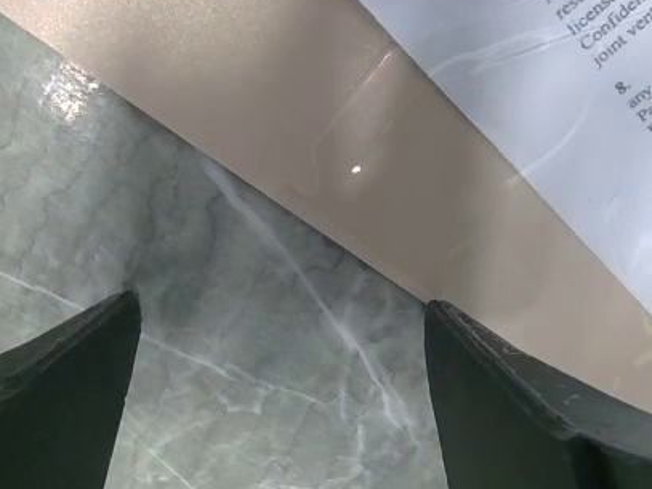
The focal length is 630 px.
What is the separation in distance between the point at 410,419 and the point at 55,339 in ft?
0.33

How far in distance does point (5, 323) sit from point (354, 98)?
0.10m

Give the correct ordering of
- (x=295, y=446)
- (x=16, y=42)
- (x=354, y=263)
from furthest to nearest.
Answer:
(x=295, y=446)
(x=354, y=263)
(x=16, y=42)

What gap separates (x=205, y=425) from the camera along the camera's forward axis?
0.558ft

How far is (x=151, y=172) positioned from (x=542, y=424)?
0.308ft

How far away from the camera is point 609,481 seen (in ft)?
0.20

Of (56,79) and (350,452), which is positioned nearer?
(56,79)

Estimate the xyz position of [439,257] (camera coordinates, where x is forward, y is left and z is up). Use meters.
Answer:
(0.149, -0.027, -0.003)

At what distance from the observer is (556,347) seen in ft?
0.54

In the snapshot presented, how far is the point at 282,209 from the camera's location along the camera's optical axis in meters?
0.14

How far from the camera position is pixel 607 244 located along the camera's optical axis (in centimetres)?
15.0

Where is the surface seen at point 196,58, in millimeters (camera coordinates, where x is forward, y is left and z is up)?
(125, 26, 37)

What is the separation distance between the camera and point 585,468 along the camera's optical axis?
2.67 inches

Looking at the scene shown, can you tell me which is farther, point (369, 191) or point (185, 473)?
point (185, 473)

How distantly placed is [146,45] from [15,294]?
69mm

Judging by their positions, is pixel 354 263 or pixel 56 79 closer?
pixel 56 79

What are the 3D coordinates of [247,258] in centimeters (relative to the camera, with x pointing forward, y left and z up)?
(14.7, 1.8, -0.3)

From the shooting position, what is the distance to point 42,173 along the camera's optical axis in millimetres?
134

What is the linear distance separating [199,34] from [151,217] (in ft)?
0.14

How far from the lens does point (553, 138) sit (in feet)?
0.45

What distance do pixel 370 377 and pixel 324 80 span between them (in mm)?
78

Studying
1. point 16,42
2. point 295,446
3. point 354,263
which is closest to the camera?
point 16,42

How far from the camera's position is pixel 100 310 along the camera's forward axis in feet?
0.43
